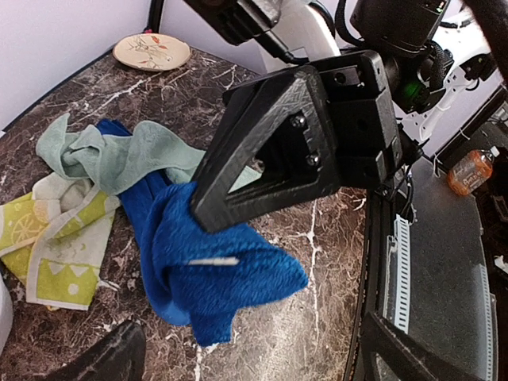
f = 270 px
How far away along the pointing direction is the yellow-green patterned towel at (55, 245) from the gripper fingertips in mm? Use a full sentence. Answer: In the pointing direction, the distance still to close between the jaws and the yellow-green patterned towel at (55, 245) is 168 millimeters.
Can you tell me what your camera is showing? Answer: A black robot gripper is holding a blue cloth over a marble-patterned table where other cloths are lying.
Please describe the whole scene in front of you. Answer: A black gripper holds a blue cloth above a dark marble-patterned surface, with a pale green cloth and a yellow-green patterned cloth next to it. A round, light-coloured item with a printed design sits near the wall at the back. On the right are parts of a robot arm, cables and a bottle of orange liquid.
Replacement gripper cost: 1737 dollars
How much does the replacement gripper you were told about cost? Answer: The replacement gripper costs 1737 dollars.
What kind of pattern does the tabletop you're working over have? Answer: Dark marble with pale veins
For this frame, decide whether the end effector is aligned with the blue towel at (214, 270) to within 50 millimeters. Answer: Yes
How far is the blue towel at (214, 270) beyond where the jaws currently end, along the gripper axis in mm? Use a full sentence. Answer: In the gripper's forward direction, the gap from the tips to the blue towel at (214, 270) measures 21 millimeters.
